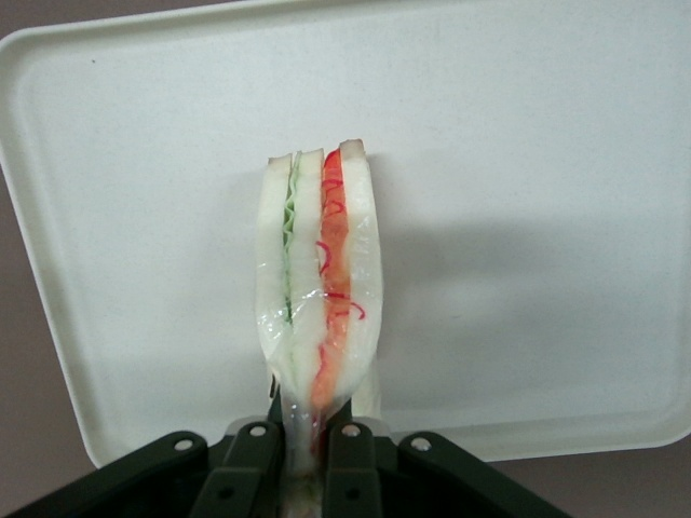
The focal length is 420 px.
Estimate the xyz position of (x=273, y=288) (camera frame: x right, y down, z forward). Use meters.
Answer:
(-0.024, 0.008, 0.134)

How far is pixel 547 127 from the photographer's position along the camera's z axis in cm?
21.9

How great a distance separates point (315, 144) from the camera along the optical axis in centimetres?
22.3

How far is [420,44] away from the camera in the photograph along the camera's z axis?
21.1 centimetres

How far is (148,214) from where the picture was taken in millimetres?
234

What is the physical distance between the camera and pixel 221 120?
221mm

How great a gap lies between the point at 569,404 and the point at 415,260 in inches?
5.24

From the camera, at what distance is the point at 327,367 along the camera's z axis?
0.125 metres

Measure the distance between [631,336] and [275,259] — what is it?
0.223m

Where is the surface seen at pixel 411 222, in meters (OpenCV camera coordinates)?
(0.035, -0.023, 0.231)

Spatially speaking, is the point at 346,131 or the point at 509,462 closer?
the point at 346,131

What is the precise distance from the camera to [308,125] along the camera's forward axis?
0.725ft

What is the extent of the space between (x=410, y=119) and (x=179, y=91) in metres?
0.122

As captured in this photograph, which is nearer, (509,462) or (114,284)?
(114,284)

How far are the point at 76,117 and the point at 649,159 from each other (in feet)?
1.005

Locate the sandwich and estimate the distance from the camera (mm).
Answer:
(320, 281), 132 mm

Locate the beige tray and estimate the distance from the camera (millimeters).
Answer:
(539, 216), 229 millimeters

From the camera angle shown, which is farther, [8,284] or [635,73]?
[8,284]

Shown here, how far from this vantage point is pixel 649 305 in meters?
0.240
